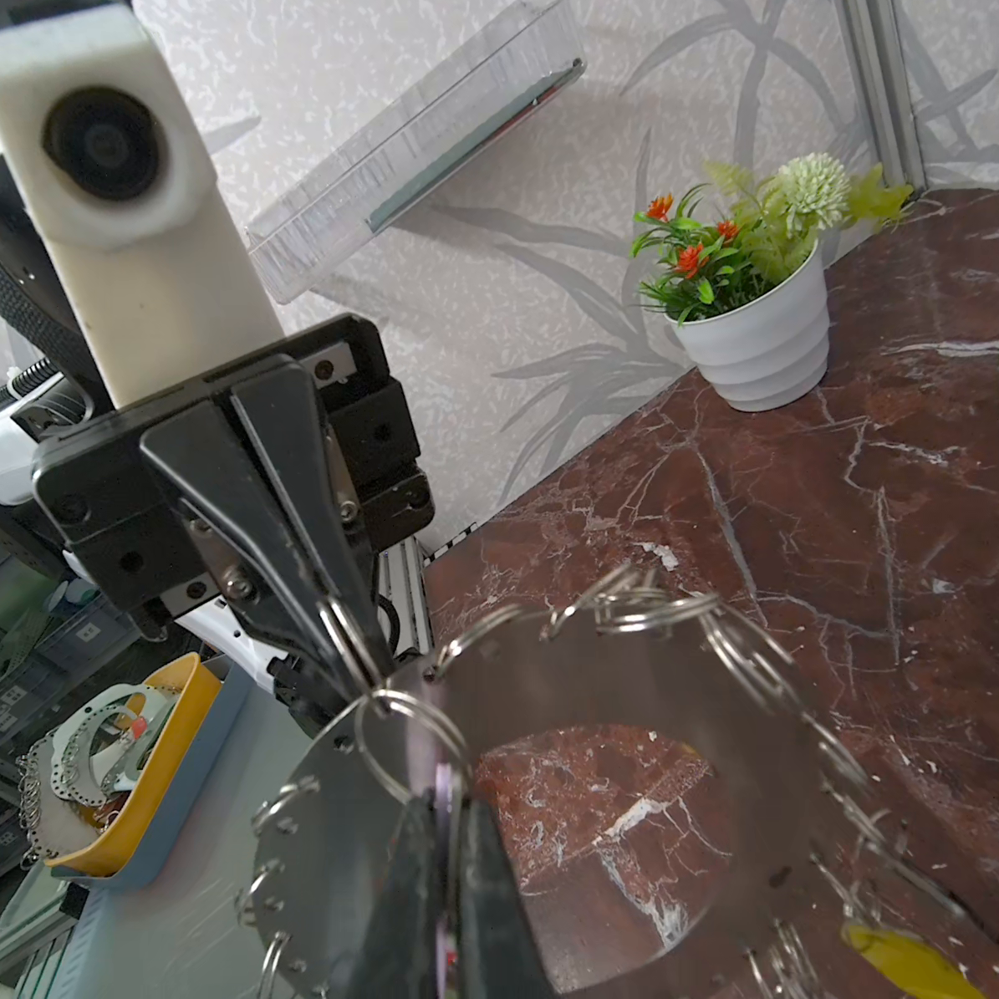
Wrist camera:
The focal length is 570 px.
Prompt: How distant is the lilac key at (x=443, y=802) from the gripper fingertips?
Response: 0.7 centimeters

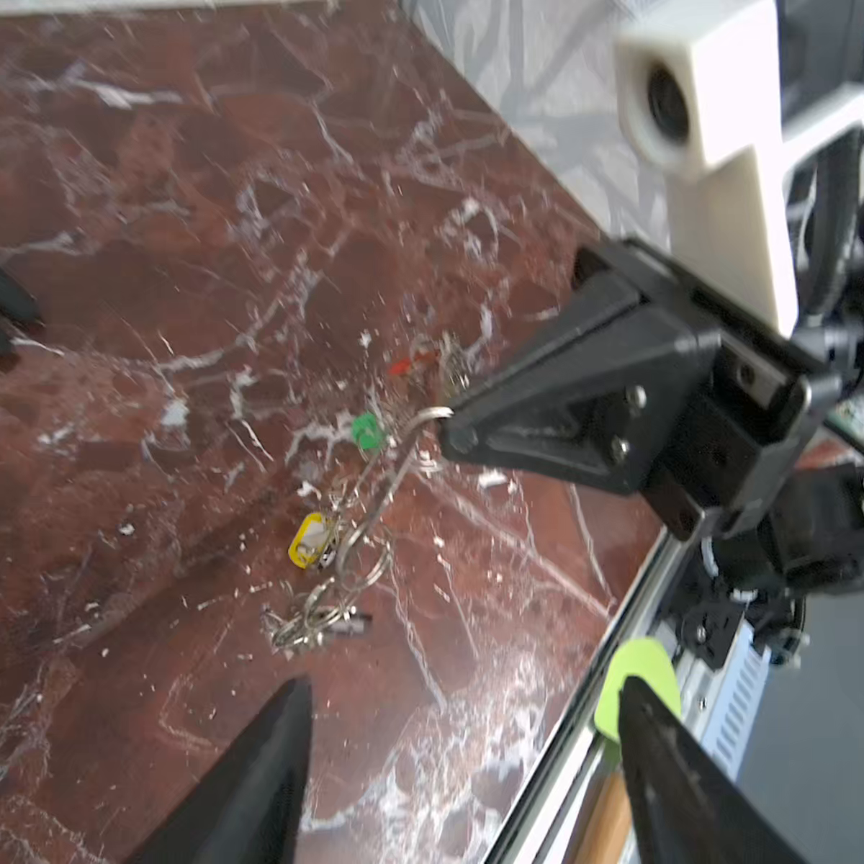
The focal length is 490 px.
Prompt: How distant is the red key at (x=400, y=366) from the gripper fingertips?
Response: 35.5 centimeters

